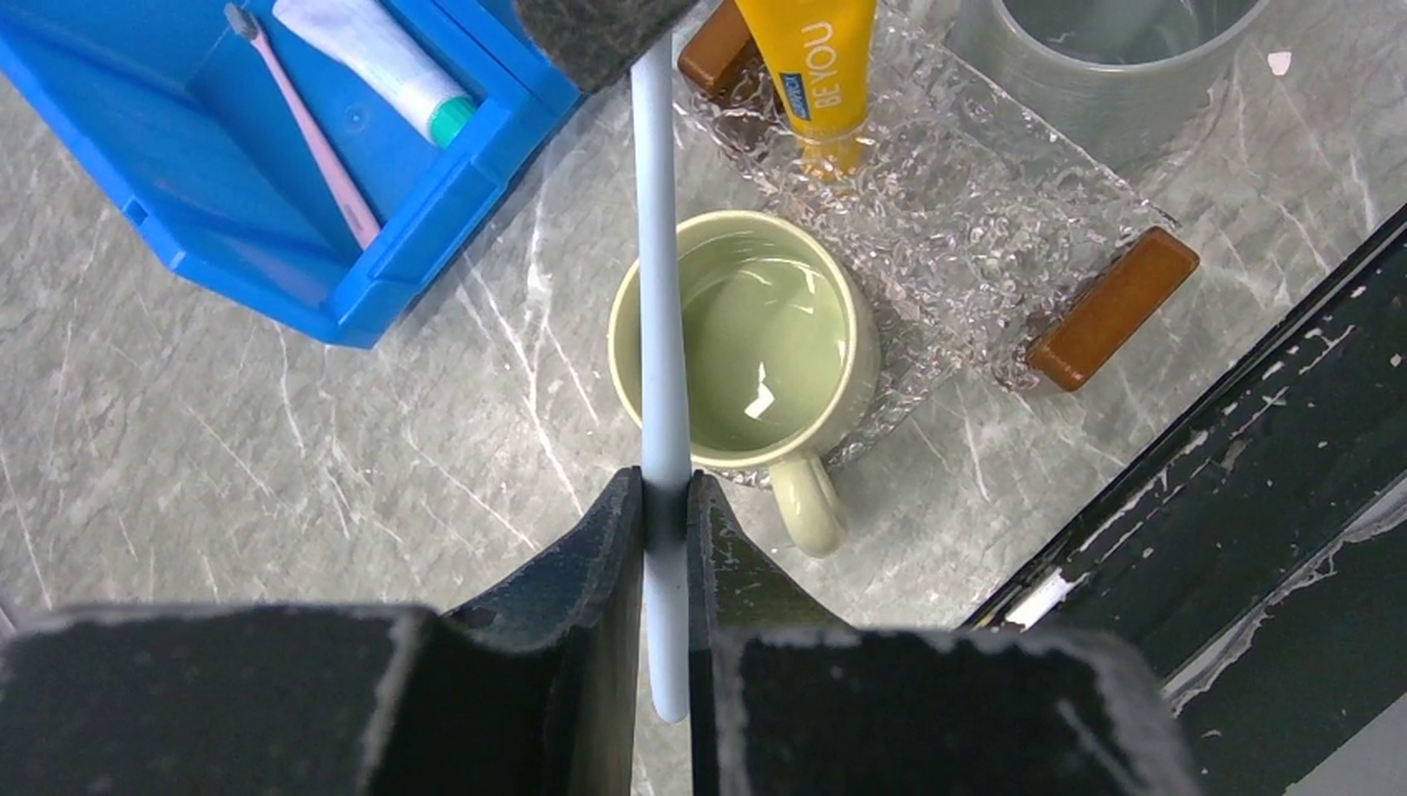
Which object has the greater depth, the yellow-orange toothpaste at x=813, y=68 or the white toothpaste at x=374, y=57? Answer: The white toothpaste
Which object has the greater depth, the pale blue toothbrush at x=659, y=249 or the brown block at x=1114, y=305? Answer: The brown block
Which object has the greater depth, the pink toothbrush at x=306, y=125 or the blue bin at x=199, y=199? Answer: The pink toothbrush
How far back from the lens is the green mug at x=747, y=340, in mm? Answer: Approximately 333 mm
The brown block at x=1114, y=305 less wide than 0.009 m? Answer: No
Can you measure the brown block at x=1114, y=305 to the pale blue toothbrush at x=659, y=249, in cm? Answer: Approximately 17.8 cm
